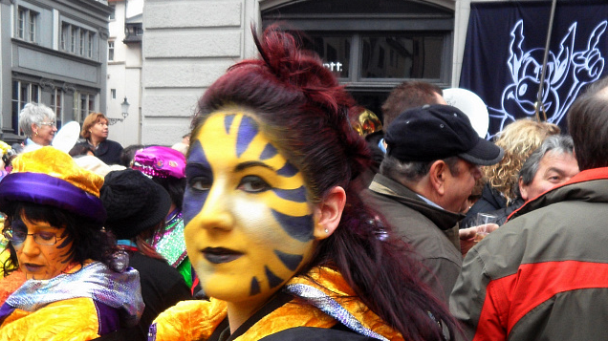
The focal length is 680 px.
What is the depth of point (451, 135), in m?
1.395
